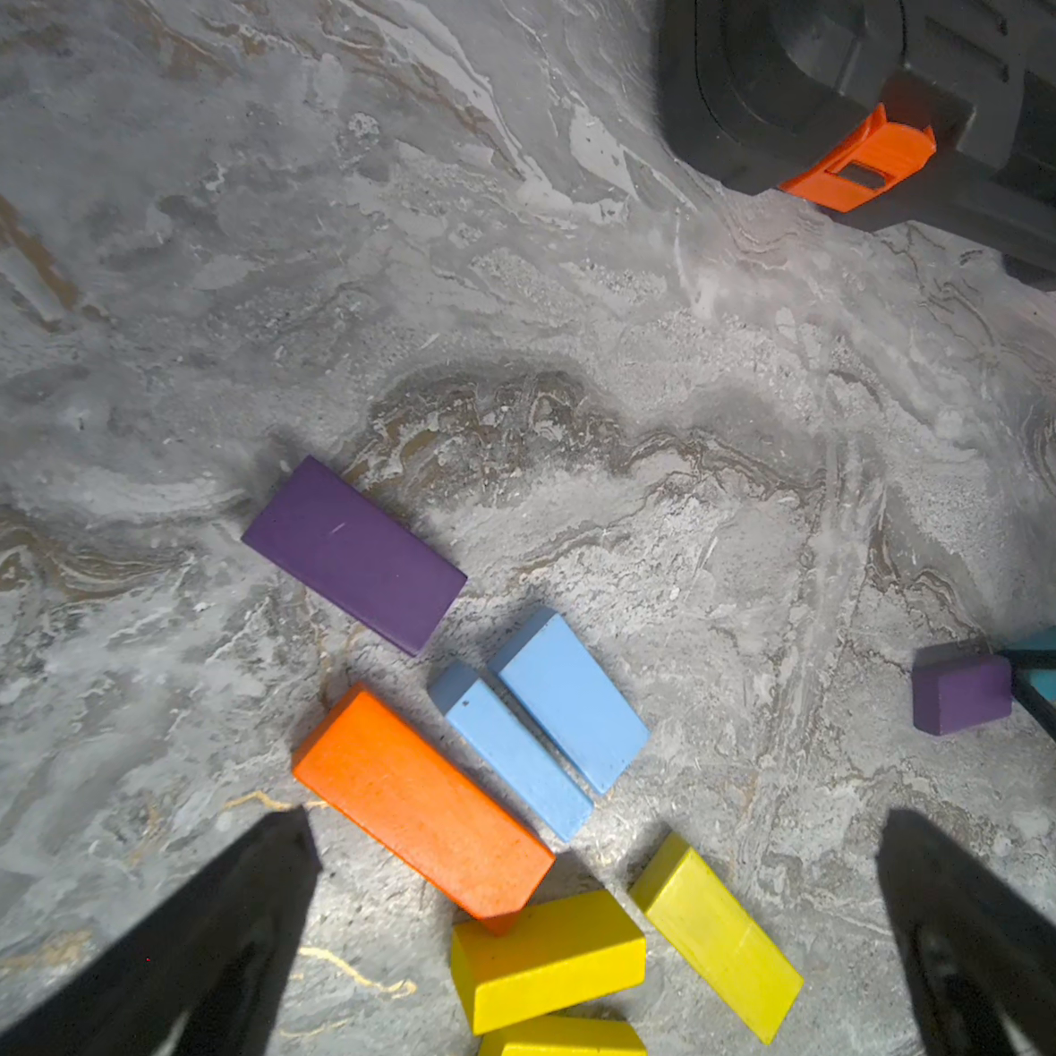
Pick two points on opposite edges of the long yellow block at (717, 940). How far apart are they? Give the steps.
True size ≈ 2.9 cm
Opposite edges: (690, 964), (748, 915)
Size in pixels = √((748 - 690)² + (964 - 915)²) = 76 px
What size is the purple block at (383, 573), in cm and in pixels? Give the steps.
True size ≈ 5.9 cm
Opposite edges: (274, 497), (443, 616)
Size in pixels = √((443 - 274)² + (616 - 497)²) = 207 px
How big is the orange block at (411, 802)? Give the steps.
True size ≈ 8.9 cm
Opposite edges: (322, 725), (526, 902)
Size in pixels = √((526 - 322)² + (902 - 725)²) = 270 px
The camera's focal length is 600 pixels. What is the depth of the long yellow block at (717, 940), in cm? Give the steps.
Depth = focal length · true size / size in pixels = 600 · 2.9 / 76 = 22.9 cm
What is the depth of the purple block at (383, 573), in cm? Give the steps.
Depth = focal length · true size / size in pixels = 600 · 5.9 / 207 = 17.1 cm
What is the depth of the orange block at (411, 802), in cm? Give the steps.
Depth = focal length · true size / size in pixels = 600 · 8.9 / 270 = 19.8 cm
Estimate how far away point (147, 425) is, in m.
0.17
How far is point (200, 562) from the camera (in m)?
0.17
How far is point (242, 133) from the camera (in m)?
0.18
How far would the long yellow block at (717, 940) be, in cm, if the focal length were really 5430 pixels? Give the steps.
Depth = focal length · true size / size in pixels = 5430 · 2.9 / 76 = 207.2 cm
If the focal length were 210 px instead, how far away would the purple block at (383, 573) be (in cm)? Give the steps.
Depth = focal length · true size / size in pixels = 210 · 5.9 / 207 = 6.0 cm
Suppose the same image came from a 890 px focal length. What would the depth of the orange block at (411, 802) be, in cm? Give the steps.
Depth = focal length · true size / size in pixels = 890 · 8.9 / 270 = 29.3 cm
